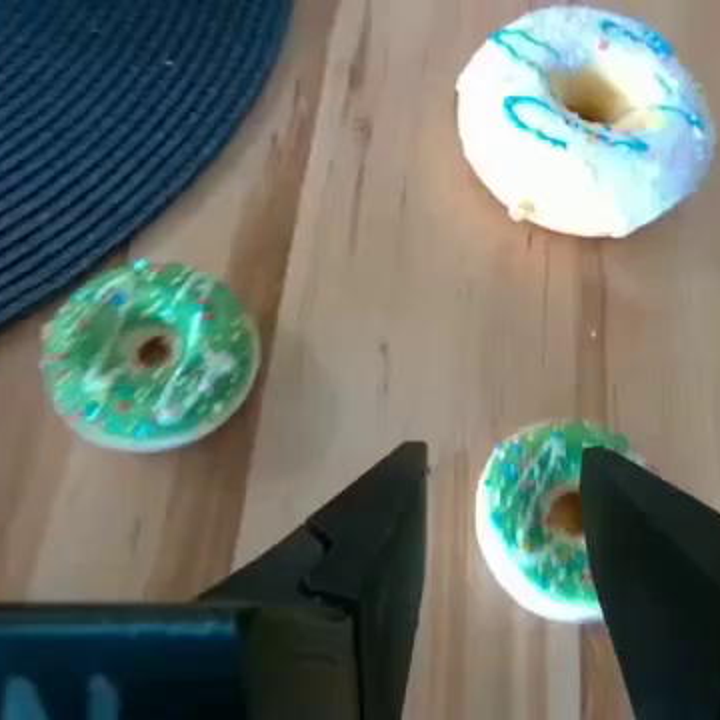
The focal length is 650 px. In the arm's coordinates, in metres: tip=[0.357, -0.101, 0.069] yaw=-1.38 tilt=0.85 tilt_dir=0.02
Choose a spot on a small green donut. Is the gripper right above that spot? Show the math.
Small green donut: pixel (545, 523)
Going straight down, the gripper lands at: (450, 558)
Gap right in the picture ≈ 0.019 m
Gap up in the picture ≈ 0.005 m
Picture right, in the arm's axes = (cos(yaw), sin(yaw)) = (cos(-1.38), sin(-1.38)) = (0.190, -0.982)
Picture up, in the arm's axes = (-sin(yaw), cos(yaw)) = (0.982, 0.190)
Move = gap right × picture right + gap up × picture up = 0.019 × (0.190, -0.982) + 0.005 × (0.982, 0.190) = (0.009, -0.018) m
Target = tip + move = (0.357, -0.101) + (0.009, -0.018) = (0.366, -0.119) m
Length of the move = √(0.009² + (-0.018)²) = 0.02012 m
Lined up (within 0.02 m)? 0.02012 ≥ 0.02, so no
